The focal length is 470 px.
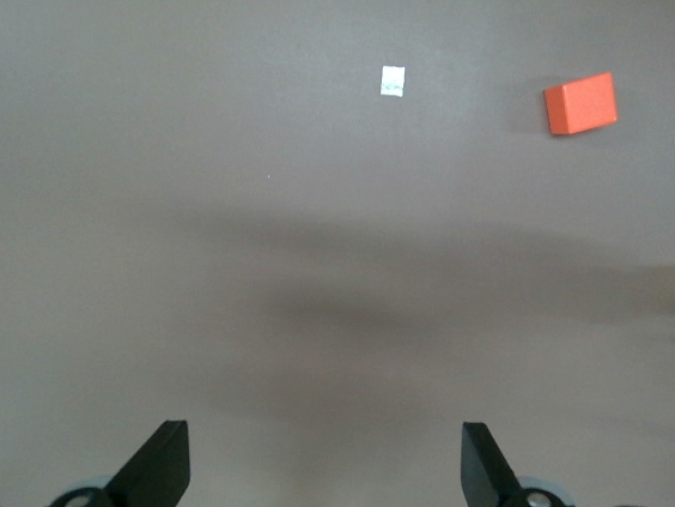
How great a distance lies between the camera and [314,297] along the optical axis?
0.563 meters

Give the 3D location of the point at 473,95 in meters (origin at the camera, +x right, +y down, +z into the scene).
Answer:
(0.147, -0.171, 0.497)

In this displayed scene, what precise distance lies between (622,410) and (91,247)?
2.277 ft

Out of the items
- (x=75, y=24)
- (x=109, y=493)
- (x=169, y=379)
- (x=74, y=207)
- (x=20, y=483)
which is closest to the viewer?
(x=109, y=493)

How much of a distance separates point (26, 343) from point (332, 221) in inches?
16.52

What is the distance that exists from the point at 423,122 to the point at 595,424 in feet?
1.462

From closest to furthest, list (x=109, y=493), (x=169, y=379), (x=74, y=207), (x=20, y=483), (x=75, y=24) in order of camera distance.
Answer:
1. (x=109, y=493)
2. (x=75, y=24)
3. (x=74, y=207)
4. (x=169, y=379)
5. (x=20, y=483)

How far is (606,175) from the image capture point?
1.673 ft

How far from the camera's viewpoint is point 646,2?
466 mm

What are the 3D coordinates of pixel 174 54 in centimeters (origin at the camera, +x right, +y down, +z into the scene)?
(-17.5, -21.3, 50.3)

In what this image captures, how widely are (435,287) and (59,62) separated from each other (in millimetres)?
487

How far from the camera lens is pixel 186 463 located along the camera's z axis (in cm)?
15.5

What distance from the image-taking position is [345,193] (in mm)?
530

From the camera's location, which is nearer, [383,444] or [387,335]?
[387,335]

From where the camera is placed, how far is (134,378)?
601 millimetres

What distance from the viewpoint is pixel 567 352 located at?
563 mm

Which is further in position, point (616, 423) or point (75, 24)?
point (616, 423)

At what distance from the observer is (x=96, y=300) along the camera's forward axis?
0.578 m

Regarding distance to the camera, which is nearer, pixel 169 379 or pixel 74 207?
pixel 74 207

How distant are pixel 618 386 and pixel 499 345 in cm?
16.5

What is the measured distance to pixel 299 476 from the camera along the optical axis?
62.7 centimetres

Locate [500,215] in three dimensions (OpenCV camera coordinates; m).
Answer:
(0.188, -0.044, 0.527)

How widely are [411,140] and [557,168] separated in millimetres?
168
